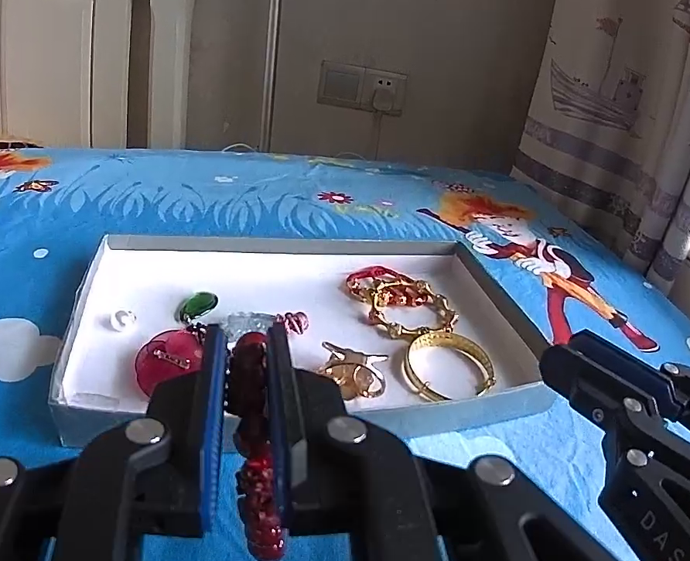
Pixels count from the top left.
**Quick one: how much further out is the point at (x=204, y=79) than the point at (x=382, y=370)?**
22.4in

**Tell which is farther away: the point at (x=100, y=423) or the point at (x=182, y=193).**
the point at (x=182, y=193)

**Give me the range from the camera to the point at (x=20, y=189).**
16.1in

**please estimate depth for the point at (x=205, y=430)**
3.1in

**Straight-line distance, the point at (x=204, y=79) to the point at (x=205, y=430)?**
36.9in

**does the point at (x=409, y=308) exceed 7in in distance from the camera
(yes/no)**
yes

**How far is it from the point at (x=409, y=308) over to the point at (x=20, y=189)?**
16.0in

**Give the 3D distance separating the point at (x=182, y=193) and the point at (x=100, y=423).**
13.2in

